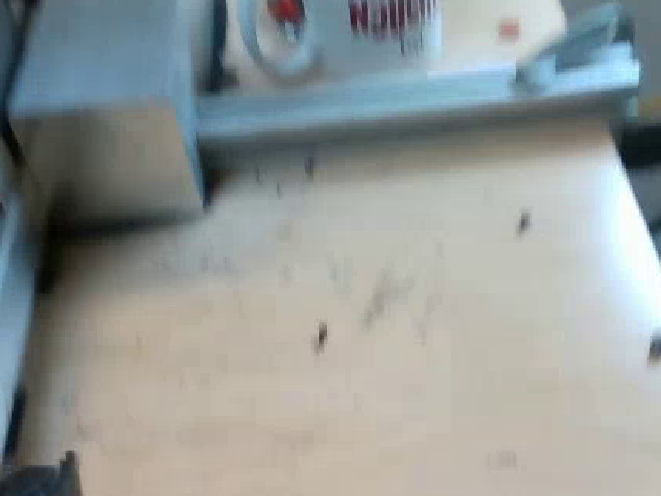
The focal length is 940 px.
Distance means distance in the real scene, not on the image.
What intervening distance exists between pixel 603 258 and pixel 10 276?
0.271 meters

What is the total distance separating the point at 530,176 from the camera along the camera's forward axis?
493mm

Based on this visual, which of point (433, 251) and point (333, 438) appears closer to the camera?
point (333, 438)

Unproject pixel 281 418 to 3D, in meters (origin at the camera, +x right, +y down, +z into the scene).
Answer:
(-0.021, 0.073, 0.402)

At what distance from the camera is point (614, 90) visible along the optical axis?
1.644 feet

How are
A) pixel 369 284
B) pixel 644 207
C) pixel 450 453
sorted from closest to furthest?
1. pixel 450 453
2. pixel 369 284
3. pixel 644 207

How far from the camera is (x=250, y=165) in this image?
523 mm

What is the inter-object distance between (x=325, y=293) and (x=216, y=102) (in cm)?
13.7

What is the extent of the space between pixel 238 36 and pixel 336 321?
10.21 inches

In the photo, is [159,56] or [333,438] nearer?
[333,438]

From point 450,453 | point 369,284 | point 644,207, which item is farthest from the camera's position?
point 644,207

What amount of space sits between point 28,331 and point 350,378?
161mm

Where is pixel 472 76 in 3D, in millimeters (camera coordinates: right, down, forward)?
(77, -93, 516)

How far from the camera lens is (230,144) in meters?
0.511

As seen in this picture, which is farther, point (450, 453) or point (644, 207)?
point (644, 207)

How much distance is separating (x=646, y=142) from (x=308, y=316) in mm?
1152

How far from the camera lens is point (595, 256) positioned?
446 millimetres

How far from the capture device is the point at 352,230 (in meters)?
0.481

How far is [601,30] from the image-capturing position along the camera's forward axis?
1.672 ft

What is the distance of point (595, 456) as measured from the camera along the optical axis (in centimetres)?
36.7

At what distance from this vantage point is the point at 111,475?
39.2cm

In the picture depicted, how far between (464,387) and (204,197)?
185mm

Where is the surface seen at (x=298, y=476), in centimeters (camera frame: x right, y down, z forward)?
(-1.3, 9.3, 37.9)
